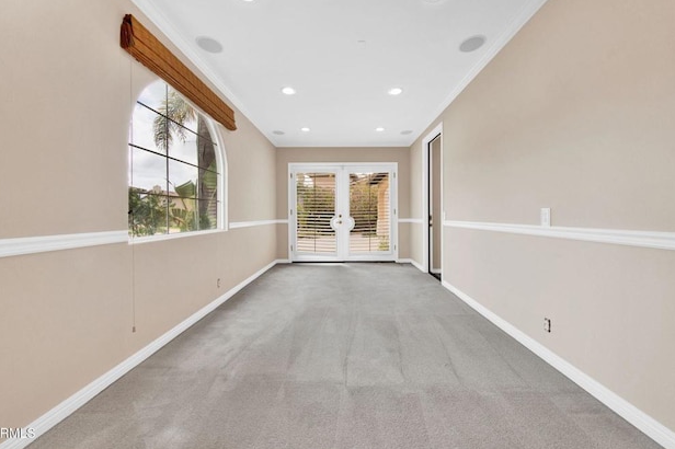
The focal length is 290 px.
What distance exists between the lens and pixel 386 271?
514 cm

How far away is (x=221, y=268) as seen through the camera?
332cm

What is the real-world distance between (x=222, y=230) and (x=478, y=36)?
3116mm

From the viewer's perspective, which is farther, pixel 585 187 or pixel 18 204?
pixel 585 187

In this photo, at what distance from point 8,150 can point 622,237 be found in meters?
2.77

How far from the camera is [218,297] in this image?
320cm

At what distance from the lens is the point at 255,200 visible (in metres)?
4.61

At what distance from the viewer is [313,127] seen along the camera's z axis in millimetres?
4765

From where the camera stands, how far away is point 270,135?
17.1 feet

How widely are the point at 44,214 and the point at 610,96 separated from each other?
2.78m

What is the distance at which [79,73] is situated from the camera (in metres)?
1.52

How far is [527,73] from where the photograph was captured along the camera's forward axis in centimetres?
210

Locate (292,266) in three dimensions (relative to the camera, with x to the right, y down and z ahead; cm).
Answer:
(-87, 81, 564)

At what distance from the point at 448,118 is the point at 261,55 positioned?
237 centimetres

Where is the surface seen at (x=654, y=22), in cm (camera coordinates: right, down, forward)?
(137, -87, 125)

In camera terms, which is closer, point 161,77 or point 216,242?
point 161,77

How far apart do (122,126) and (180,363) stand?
1565mm

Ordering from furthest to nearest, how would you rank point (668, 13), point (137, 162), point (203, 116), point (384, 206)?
point (384, 206) > point (203, 116) > point (137, 162) > point (668, 13)

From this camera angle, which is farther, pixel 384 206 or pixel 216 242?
pixel 384 206

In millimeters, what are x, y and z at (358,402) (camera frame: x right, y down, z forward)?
(112, 926, 1532)

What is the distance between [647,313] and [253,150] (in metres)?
4.47

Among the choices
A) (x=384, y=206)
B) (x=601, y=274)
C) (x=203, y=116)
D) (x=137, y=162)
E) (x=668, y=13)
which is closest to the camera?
(x=668, y=13)

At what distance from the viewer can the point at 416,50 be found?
255cm
